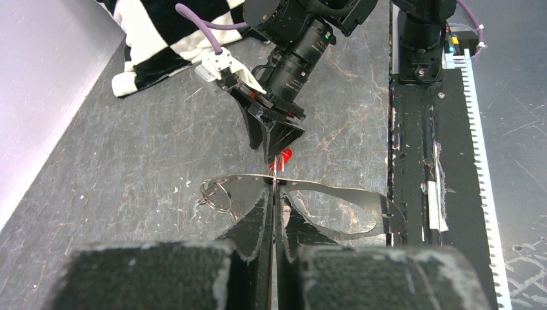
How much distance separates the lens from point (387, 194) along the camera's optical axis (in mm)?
410

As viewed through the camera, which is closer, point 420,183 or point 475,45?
point 420,183

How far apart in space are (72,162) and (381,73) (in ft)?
2.14

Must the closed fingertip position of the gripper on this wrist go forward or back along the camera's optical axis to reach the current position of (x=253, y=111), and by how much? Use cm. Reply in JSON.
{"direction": "forward", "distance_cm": 20.1}

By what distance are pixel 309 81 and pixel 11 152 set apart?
628 millimetres

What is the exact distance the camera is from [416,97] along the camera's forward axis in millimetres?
471

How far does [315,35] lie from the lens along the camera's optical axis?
341mm

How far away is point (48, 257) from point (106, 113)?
315mm

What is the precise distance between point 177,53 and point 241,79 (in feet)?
1.19

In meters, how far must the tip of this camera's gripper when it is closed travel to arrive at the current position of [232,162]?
0.35

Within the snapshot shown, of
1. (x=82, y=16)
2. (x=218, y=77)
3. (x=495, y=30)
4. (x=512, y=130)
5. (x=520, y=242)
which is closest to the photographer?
(x=218, y=77)

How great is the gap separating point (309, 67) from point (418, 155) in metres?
0.21

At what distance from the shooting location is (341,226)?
398 mm

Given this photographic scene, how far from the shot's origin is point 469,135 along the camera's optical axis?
0.41 m

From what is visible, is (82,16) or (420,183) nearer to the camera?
(420,183)

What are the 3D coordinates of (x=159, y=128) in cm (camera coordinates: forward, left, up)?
(57.4, 24.4, 5.7)

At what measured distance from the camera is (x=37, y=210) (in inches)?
21.30

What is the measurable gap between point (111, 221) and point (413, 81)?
0.58m

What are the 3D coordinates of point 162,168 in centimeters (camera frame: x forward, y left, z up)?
(52.1, 21.5, -2.3)

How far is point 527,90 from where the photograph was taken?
0.43 meters

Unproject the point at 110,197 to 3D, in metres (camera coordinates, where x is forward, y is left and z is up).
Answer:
(0.516, 0.312, -0.077)

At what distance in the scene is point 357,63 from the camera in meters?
0.54

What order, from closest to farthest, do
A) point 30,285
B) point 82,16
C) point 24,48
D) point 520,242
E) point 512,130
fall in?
point 520,242, point 512,130, point 30,285, point 24,48, point 82,16

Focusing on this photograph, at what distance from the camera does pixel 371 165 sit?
432 mm

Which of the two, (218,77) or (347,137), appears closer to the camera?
(218,77)

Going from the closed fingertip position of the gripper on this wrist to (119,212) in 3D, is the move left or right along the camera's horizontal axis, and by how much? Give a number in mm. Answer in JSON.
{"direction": "left", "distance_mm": 281}

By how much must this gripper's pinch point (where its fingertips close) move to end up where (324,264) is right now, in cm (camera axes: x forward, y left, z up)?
(-11.7, -0.7, 0.6)
